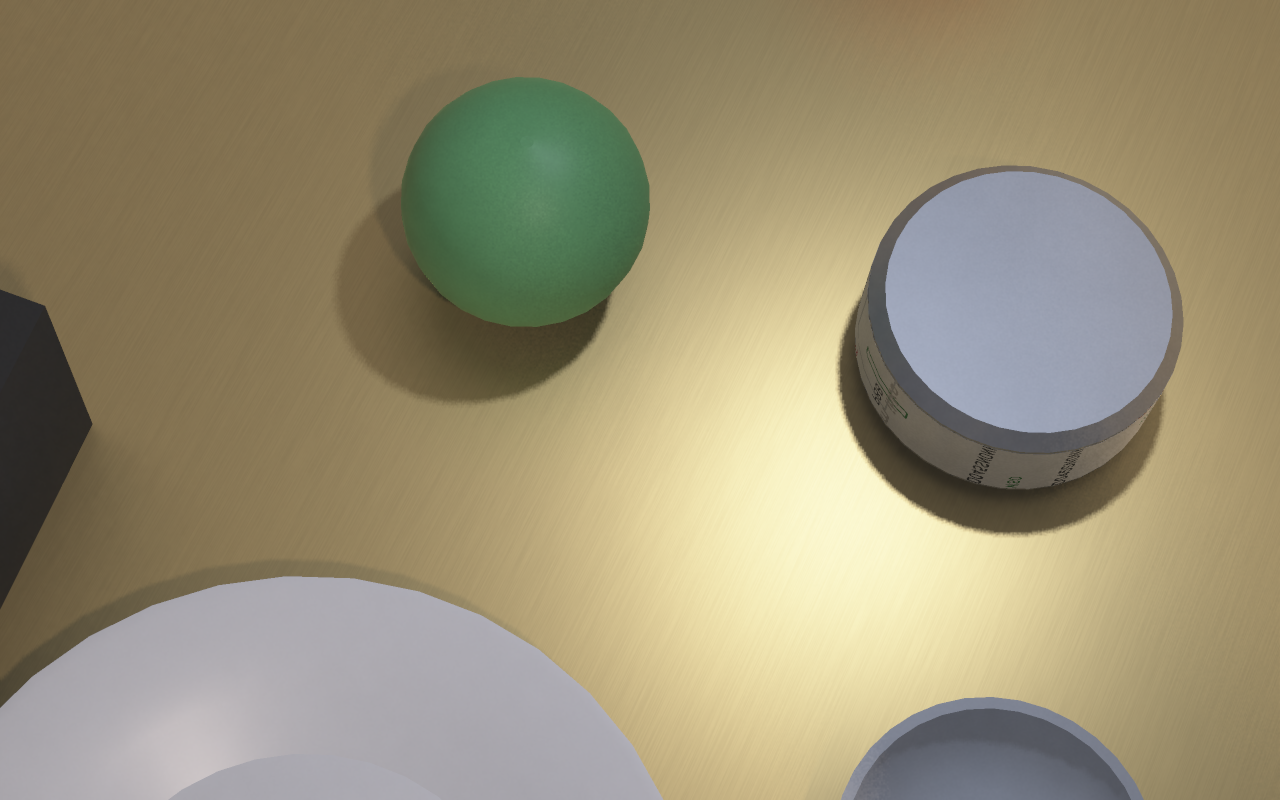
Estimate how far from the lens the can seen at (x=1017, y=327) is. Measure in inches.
25.5 inches

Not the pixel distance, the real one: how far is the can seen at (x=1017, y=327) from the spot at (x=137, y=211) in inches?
9.7 inches

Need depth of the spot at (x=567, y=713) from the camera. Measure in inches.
24.3 inches

